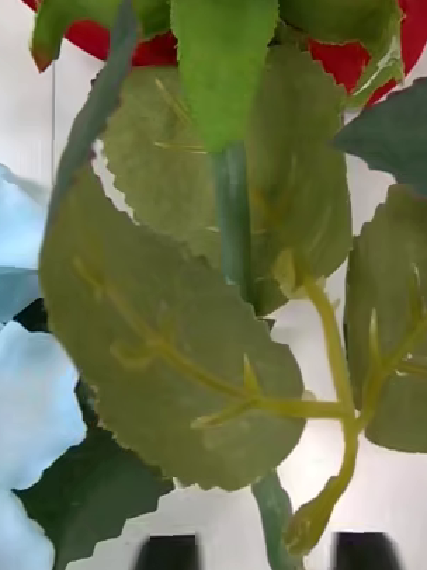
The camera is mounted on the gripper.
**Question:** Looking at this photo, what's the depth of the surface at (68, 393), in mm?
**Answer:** 99 millimetres

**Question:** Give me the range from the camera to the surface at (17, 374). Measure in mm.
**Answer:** 99 millimetres

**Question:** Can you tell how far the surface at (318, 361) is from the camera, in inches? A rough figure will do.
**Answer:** 5 inches

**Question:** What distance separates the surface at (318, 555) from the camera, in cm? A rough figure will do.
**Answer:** 14 centimetres

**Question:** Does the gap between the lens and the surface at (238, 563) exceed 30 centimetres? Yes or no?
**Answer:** no

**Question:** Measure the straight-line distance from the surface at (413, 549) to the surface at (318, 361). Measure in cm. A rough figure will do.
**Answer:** 5 centimetres

